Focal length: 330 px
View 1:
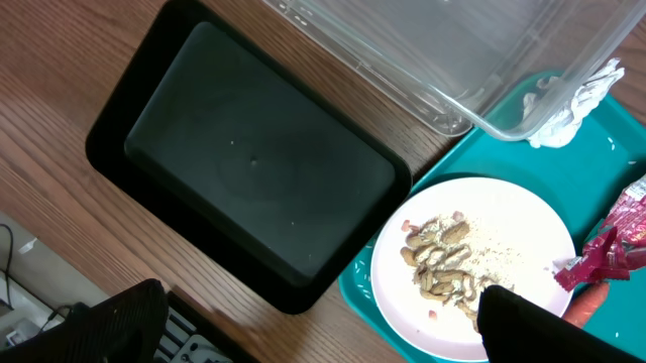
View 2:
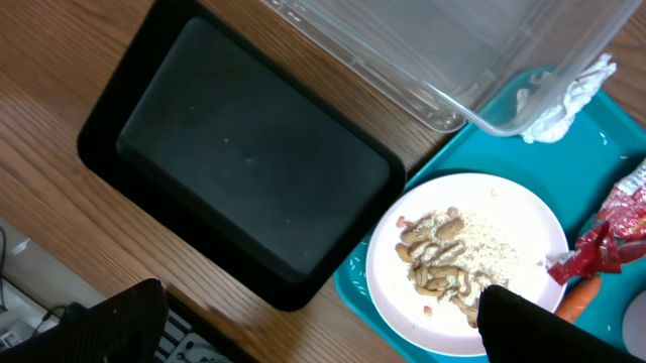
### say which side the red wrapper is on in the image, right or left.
Right

